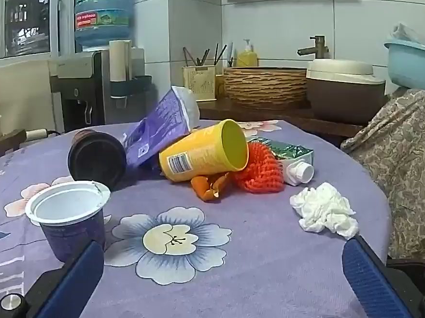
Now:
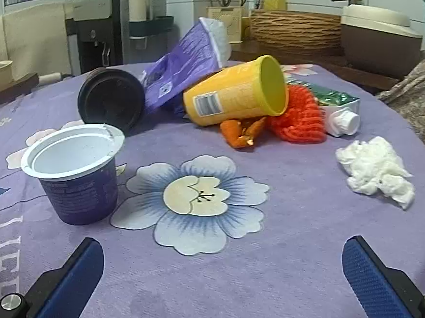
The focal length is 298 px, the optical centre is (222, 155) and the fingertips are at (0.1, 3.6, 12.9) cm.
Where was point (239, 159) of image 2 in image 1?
[207, 209]
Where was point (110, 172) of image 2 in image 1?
[99, 221]
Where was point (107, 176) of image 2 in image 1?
[96, 224]
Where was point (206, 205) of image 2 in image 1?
[179, 247]
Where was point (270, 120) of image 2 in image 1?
[234, 174]
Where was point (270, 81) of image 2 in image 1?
[231, 142]
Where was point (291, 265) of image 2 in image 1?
[246, 290]
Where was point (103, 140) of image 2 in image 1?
[92, 194]
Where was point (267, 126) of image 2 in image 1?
[231, 180]
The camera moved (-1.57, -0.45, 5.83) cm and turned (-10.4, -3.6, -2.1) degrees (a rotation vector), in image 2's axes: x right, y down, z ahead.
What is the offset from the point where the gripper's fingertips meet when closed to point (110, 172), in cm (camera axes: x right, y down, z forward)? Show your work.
Match in image 1: (99, 221)
Lens distortion: too large to triangulate
Depth by eye: about 23.2 cm
Right of the camera: about -9.1 cm
Down from the camera: about 1.4 cm
Offset = (right, down, depth) - fingertips = (-9.1, 1.4, 23.2) - (0.1, 3.6, 12.9) = (-9.2, -2.2, 10.3) cm
Is that point where the fingertips would close? no
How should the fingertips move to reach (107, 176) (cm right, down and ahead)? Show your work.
Match in image 1: (96, 224)
Lens distortion: too large to triangulate
Depth by eye: about 22.8 cm
Right of the camera: about -9.3 cm
Down from the camera: about 1.7 cm
Offset = (right, down, depth) - fingertips = (-9.3, 1.7, 22.8) - (0.1, 3.6, 12.9) = (-9.4, -1.9, 9.9) cm
Is that point where the fingertips would close? no
